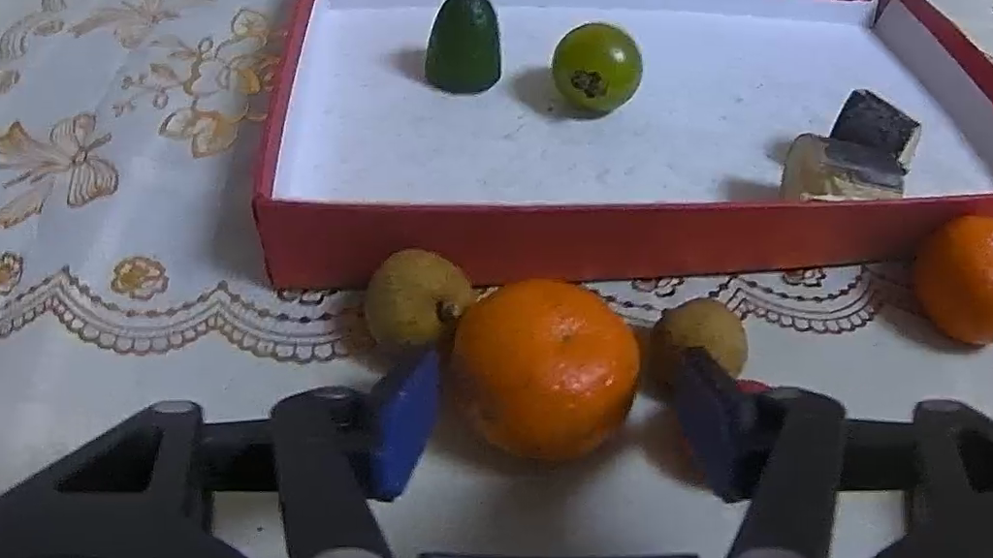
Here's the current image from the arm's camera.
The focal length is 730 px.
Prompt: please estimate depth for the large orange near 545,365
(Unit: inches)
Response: ~5.9 in

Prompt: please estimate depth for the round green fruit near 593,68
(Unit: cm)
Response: ~26.4 cm

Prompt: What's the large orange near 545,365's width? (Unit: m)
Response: ~0.042 m

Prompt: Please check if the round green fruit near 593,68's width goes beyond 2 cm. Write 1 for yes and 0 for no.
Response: 1

